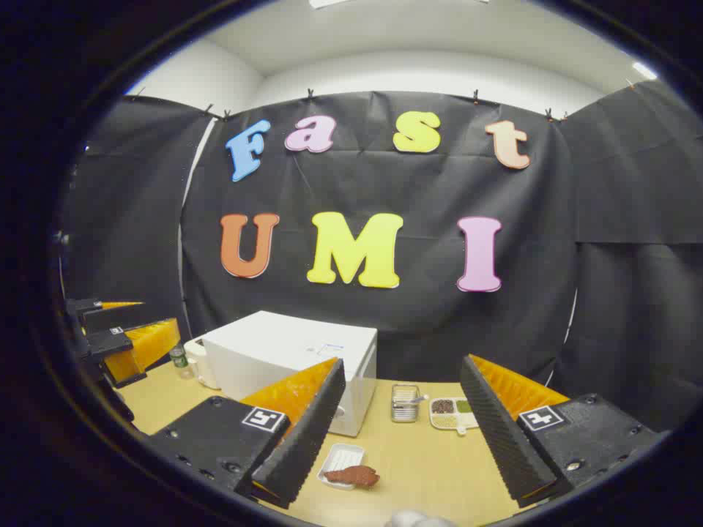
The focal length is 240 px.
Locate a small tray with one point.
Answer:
[337, 461]

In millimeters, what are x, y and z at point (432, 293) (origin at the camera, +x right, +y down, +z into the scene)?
(289, 125, 800)

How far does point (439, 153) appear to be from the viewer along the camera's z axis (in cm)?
77.3

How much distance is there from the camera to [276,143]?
0.928 m

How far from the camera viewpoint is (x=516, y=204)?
66.7 centimetres

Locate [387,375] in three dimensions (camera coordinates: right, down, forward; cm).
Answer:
(12.9, 53.2, 86.3)

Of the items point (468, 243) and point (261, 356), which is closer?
point (261, 356)

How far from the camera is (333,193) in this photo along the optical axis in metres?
0.906

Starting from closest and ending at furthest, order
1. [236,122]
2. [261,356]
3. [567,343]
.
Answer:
[261,356] → [567,343] → [236,122]

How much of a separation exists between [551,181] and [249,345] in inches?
47.32

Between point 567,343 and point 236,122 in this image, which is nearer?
point 567,343

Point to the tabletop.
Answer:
(428, 461)

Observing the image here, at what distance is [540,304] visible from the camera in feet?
2.153

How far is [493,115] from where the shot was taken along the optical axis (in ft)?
2.187

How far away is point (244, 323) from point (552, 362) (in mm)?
1230

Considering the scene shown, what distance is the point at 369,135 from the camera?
839 mm

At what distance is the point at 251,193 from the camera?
969 mm

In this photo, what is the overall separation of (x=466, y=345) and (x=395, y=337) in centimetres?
28.4

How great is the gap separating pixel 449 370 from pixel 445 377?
41 mm
